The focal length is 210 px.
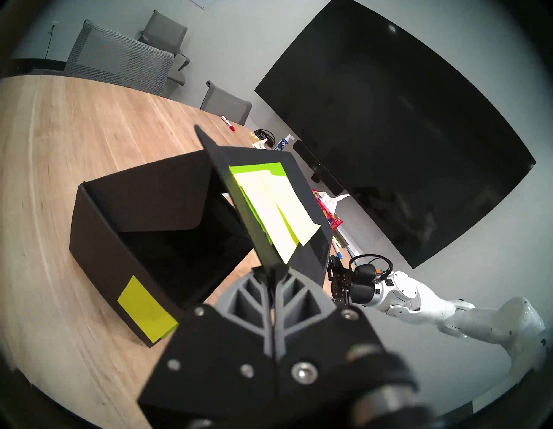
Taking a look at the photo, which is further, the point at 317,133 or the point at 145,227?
the point at 317,133

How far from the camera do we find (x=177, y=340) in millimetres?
63

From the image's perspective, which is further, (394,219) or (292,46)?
(292,46)

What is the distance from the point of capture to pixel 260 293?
95 millimetres

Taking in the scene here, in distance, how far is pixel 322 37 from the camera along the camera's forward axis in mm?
1254

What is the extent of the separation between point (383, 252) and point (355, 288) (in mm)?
1045

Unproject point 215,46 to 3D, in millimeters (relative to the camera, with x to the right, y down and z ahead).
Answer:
(-585, -1636, 1854)

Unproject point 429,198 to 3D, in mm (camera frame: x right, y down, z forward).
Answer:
(863, -77, 1085)

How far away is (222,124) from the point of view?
1182 millimetres

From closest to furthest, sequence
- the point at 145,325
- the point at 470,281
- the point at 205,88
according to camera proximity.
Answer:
the point at 145,325, the point at 470,281, the point at 205,88

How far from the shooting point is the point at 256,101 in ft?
5.56

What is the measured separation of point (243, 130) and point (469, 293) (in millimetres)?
1785

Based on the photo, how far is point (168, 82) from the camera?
6.733ft

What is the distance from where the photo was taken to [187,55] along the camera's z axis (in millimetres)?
2055

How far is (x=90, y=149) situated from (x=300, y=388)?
625 mm

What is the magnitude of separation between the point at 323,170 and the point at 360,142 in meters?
0.28

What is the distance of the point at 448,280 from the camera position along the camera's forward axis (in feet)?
3.73

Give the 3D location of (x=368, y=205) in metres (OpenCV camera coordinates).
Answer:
(0.572, -0.041, 1.249)

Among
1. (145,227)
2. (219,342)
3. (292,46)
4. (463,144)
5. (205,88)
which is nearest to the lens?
(219,342)

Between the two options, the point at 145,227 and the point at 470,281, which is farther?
the point at 470,281

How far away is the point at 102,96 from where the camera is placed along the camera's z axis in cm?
58.3

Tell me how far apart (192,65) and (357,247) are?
7.846 ft

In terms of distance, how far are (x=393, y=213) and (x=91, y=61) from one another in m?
1.62
